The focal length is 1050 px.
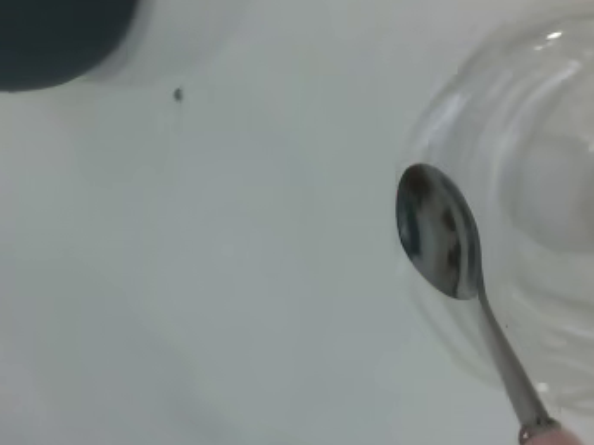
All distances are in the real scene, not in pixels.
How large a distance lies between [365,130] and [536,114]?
0.053 m

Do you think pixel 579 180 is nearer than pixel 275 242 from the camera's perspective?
Yes

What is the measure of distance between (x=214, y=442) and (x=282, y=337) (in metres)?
0.060

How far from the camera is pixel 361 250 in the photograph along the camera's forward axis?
0.983 ft

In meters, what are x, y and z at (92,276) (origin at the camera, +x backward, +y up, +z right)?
(-0.404, -0.021, -0.080)

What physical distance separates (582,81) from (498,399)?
0.084 m

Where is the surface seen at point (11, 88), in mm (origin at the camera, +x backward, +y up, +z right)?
(-345, 44, -94)

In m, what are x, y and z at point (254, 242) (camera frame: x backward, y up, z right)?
(-0.332, -0.006, -0.013)

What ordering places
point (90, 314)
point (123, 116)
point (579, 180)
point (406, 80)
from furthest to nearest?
point (90, 314), point (123, 116), point (406, 80), point (579, 180)

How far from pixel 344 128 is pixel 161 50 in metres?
0.083

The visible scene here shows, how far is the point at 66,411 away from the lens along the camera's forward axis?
438 millimetres

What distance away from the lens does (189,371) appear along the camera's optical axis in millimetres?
370

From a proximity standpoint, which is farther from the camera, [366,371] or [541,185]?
[366,371]

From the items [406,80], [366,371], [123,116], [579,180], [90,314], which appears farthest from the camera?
[90,314]

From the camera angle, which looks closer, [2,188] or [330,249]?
[330,249]

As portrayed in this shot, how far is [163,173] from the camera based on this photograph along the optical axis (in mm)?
359

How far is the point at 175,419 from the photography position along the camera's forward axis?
0.381 m

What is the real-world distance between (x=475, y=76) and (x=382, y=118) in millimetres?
32

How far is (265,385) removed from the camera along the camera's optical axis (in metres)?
0.341

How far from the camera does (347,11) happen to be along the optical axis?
11.34 inches

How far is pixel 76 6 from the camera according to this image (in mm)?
328

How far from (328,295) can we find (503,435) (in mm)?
66

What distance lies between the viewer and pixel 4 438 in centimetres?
48.6
